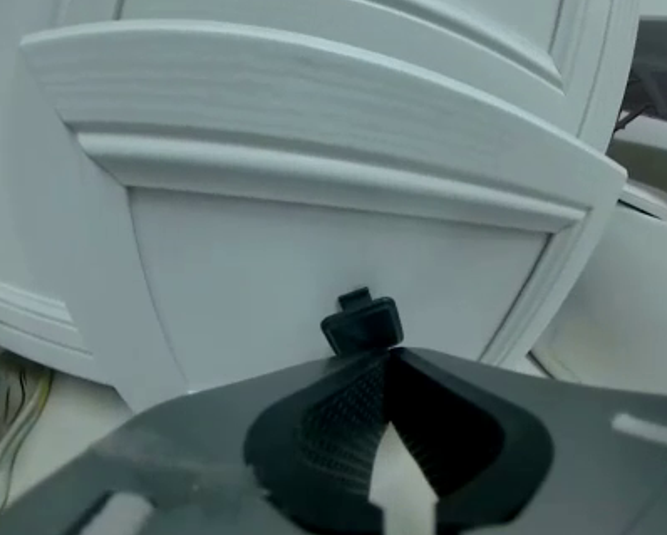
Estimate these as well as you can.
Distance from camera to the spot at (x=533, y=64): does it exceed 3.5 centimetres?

Yes.

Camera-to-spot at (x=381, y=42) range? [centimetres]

7.8 centimetres from the camera.

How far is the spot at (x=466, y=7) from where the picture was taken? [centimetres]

Looks like 7.1 centimetres.

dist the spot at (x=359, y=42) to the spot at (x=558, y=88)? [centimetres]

Straight line: 12.8 centimetres.

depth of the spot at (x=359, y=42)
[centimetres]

Close to 7.8 centimetres.

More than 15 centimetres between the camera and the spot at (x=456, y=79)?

No.

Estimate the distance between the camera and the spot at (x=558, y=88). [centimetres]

Its depth is about 8.9 centimetres.

